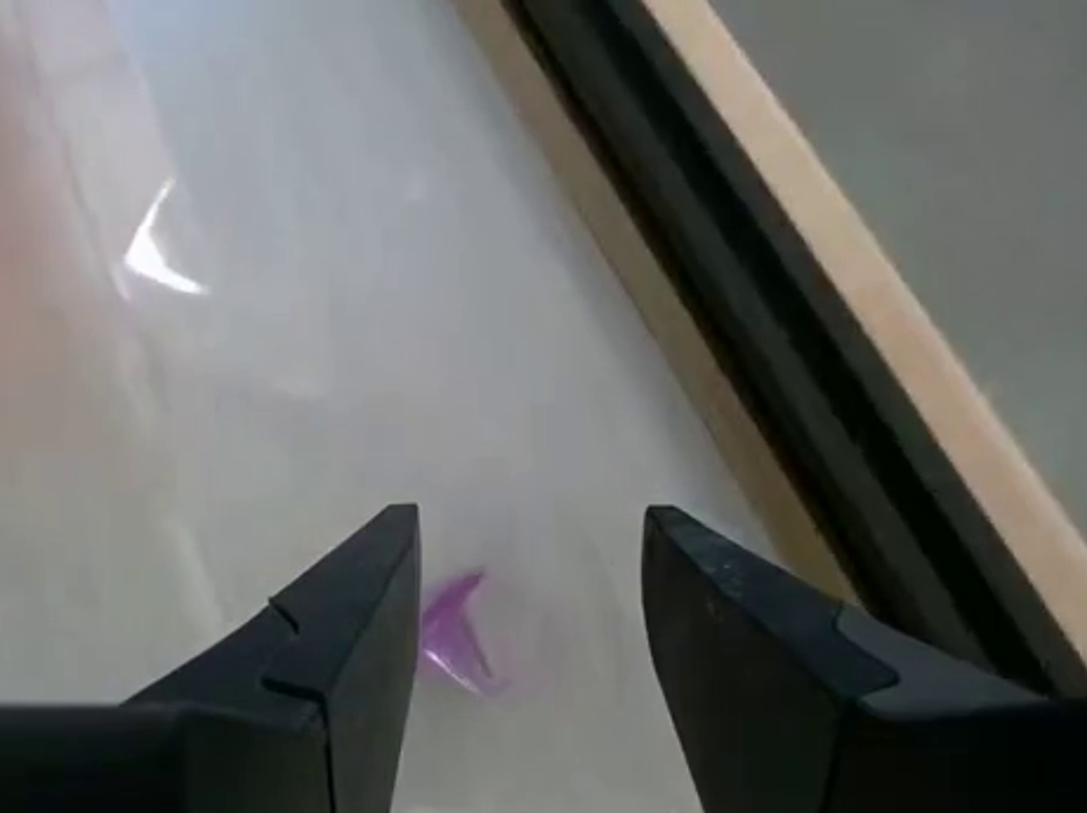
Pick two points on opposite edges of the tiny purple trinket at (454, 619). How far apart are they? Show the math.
Real size: about 2.0 cm
Endpoints: (449, 580), (463, 687)
Apparent size = sqrt((463 - 449)^2 + (687 - 580)^2) = 108 px
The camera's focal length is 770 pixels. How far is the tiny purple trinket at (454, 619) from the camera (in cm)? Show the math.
Depth = focal length * real size / apparent size = 770 * 2.0 / 108 = 14.3 cm
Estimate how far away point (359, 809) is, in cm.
7.0
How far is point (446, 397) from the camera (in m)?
0.16
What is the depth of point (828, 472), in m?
0.14
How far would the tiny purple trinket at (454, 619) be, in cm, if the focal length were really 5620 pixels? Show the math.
Depth = focal length * real size / apparent size = 5620 * 2.0 / 108 = 104.1 cm
